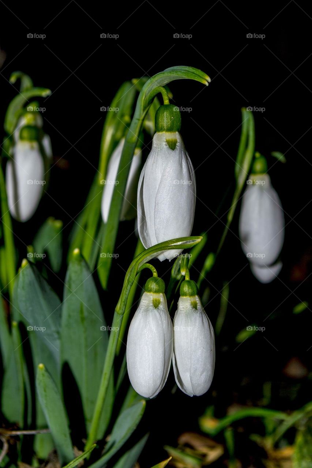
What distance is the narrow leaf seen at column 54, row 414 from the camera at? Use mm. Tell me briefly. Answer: 126 mm from the camera.
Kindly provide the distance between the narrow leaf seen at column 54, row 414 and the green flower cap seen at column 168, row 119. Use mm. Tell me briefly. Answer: I'd say 63 mm.
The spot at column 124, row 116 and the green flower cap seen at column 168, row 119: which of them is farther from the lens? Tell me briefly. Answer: The spot at column 124, row 116 is further away.
